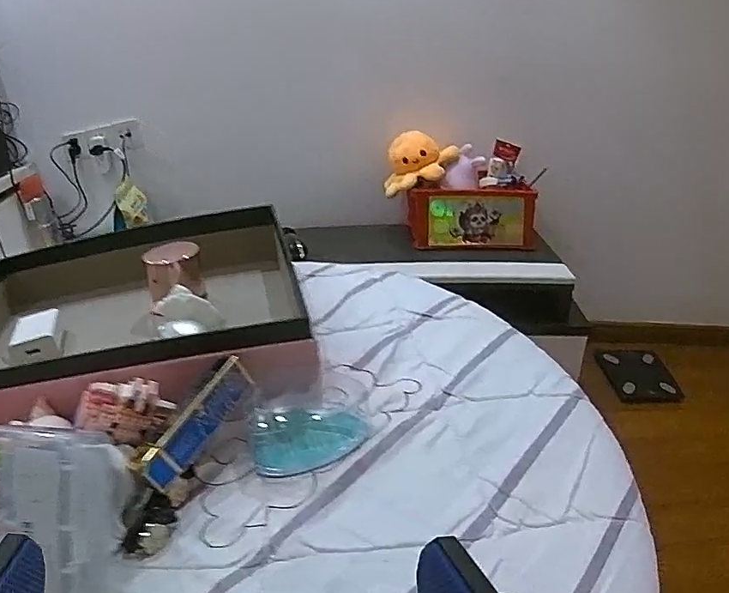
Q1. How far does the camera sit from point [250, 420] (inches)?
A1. Point [250, 420] sits about 10.3 inches away.

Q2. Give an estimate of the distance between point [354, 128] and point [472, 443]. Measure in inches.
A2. It's about 49.8 inches.

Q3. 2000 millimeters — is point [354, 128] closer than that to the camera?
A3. Yep

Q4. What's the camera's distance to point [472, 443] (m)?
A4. About 0.272 meters from the camera.

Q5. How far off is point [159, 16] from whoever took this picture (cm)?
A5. About 123.7 centimeters from the camera.

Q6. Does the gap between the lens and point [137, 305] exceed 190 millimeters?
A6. Yep

